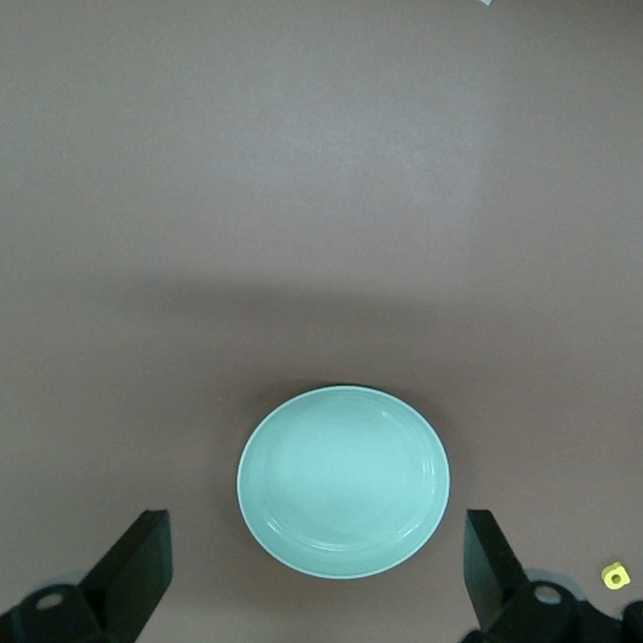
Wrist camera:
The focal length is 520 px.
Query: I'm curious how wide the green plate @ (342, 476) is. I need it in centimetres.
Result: 19.7 cm
